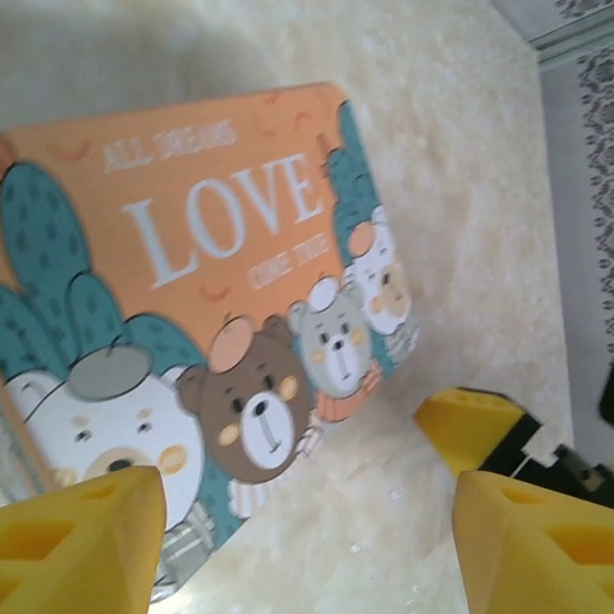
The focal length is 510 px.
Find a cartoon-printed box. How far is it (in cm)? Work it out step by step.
Location: (166, 288)
Endpoints: (98, 117), (233, 531)
Size in the image = √((233 - 98)² + (531 - 117)²) = 435 px
Actual size ≈ 12.8 cm
Distance from the camera = focal length · actual size / size in the image = 510 · 12.8 / 435 = 15.0 cm
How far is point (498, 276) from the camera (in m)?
0.522
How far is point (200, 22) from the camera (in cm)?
25.8
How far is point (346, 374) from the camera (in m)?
0.205
